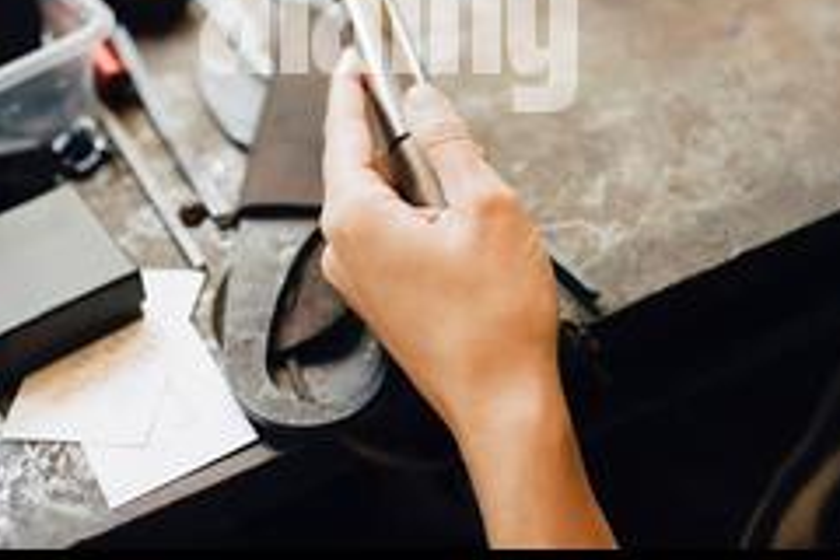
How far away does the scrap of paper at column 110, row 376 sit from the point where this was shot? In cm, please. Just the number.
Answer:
76.8
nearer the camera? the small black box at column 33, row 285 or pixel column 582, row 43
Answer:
small black box at column 33, row 285
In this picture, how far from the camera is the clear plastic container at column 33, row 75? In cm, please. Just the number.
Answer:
85.6
